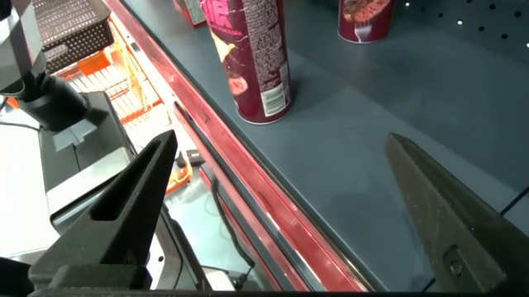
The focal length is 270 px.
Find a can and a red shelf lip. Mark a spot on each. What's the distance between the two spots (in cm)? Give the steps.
Can: pixel (245, 21), depth: about 21.8 cm
Red shelf lip: pixel (306, 239), depth: about 23.8 cm
Offset across the image: about 19.0 cm
Depth offset = 23.8 - 21.8 = 2.0 cm
Total distance = sqrt(offset across the image^2 + depth offset^2) = sqrt(19.0^2 + 2.0^2) = 19.1 cm
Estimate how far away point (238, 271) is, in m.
1.053
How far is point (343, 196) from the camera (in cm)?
23.3
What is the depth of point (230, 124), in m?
0.328
